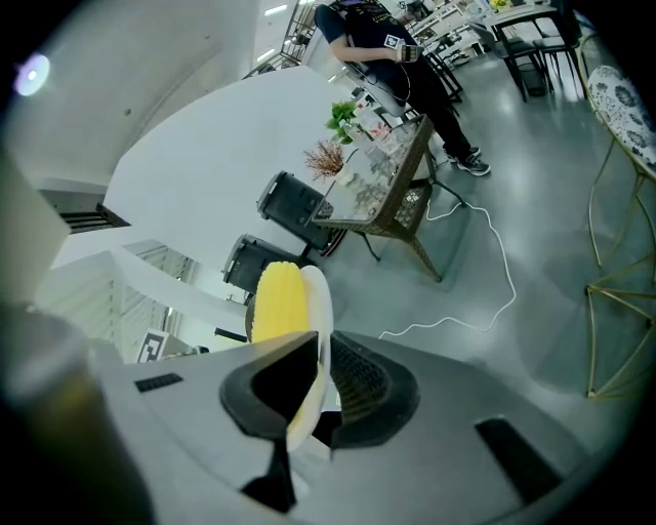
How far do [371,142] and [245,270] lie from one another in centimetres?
157.7

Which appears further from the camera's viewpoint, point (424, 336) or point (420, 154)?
point (424, 336)

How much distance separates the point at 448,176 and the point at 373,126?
927 millimetres

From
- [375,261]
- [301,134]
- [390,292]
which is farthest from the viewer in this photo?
[301,134]

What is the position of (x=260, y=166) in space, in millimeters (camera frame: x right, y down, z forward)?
(-905, -1248, 1859)

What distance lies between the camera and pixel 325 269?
6.226ft

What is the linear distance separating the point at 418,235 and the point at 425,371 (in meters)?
1.178

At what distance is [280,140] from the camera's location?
184.4cm

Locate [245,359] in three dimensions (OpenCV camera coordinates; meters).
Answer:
(-0.039, 0.049, 0.062)

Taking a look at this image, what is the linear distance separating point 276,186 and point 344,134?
0.980m

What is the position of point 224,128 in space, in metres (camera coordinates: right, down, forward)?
(-1.425, -1.804, 1.555)

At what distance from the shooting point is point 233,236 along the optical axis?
6.558ft

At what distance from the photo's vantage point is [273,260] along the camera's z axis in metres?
1.662

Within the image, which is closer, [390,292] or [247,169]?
[390,292]

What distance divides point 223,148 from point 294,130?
1.031 meters

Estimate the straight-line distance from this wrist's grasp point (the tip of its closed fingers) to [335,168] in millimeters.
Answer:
796

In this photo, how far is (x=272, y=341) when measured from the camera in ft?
0.278

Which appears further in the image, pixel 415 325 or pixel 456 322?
pixel 415 325

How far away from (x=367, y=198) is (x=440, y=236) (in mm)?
661

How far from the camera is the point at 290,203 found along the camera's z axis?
1625 mm

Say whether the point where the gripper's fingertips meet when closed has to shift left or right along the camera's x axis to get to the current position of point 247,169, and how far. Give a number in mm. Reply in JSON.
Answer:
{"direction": "left", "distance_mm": 1074}

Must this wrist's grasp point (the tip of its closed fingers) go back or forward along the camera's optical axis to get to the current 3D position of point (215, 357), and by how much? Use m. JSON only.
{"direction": "back", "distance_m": 0.049}

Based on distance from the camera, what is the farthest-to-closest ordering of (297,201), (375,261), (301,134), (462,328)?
(301,134)
(297,201)
(375,261)
(462,328)

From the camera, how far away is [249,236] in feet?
5.428

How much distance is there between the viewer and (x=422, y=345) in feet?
2.284

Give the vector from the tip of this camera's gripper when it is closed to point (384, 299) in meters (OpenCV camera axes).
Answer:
(0.419, 0.249, 0.937)

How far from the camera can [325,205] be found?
94.5 centimetres
